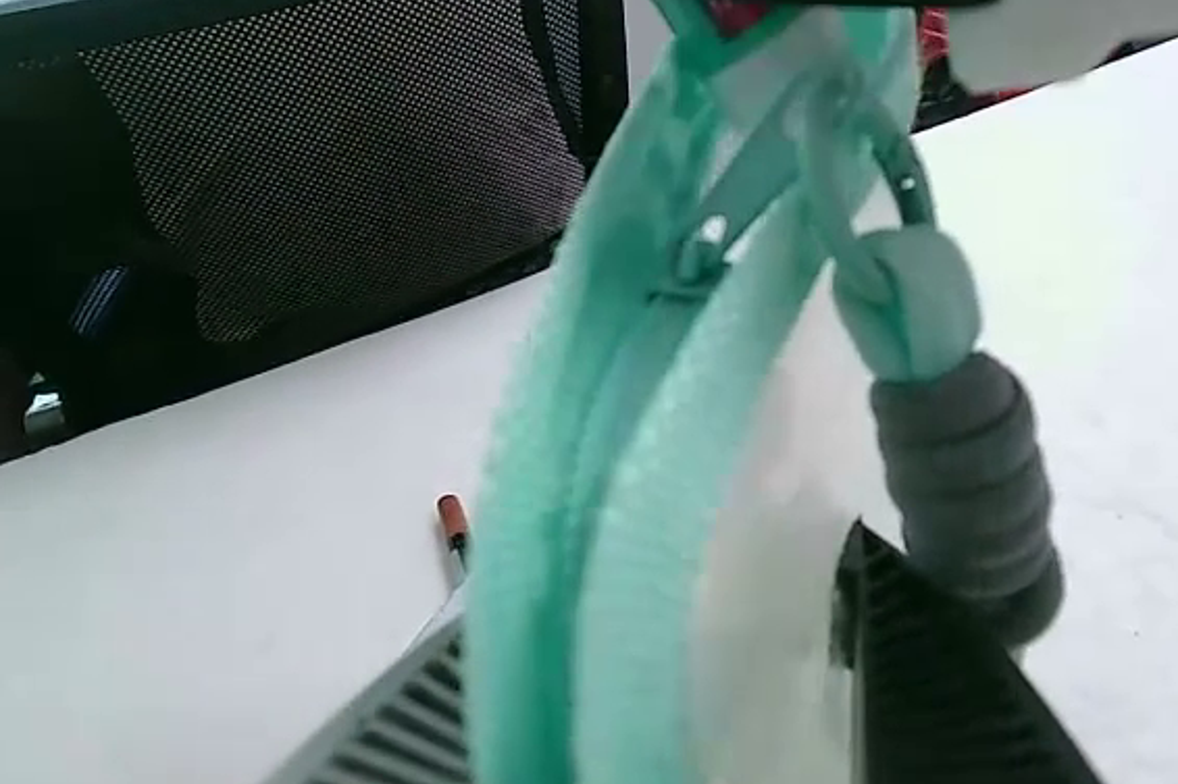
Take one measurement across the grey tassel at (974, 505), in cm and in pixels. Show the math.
Real span ≈ 2.3 cm
Edges: (901, 522), (1049, 488)
Apparent span = √((1049 - 901)² + (522 - 488)²) = 152 px
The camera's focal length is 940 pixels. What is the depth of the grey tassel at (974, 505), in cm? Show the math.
Depth = focal length · real span / apparent span = 940 · 2.3 / 152 = 14.2 cm
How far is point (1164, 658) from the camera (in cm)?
31.8
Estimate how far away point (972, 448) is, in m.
0.14
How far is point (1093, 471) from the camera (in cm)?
38.9
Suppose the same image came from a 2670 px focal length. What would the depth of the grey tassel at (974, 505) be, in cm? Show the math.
Depth = focal length · real span / apparent span = 2670 · 2.3 / 152 = 40.4 cm
